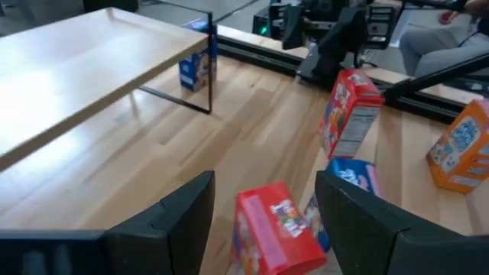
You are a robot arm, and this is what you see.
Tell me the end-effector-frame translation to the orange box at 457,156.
Right 294 mm; down 89 mm; forward 229 mm.

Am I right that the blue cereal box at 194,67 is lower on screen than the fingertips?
No.

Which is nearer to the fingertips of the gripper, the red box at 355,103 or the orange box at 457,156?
The red box.

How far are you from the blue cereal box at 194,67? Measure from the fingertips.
415 mm.

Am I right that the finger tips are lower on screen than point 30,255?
No.

